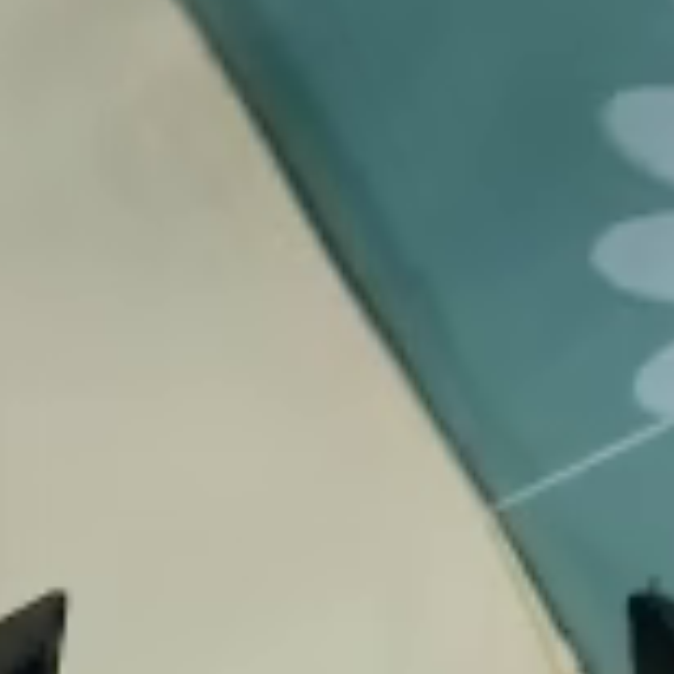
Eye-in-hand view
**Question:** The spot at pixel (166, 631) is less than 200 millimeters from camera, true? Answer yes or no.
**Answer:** no

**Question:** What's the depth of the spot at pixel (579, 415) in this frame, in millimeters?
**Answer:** The spot at pixel (579, 415) sits about 253 millimeters away.

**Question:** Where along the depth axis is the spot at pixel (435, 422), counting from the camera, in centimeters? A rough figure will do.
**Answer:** 27 centimeters.

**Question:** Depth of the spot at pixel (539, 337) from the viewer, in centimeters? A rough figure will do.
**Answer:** 25 centimeters or so.

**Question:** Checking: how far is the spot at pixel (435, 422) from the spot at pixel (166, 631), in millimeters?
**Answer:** Around 81 millimeters, point to point.

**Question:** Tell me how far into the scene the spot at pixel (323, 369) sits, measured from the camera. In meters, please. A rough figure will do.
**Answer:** 0.27 meters.

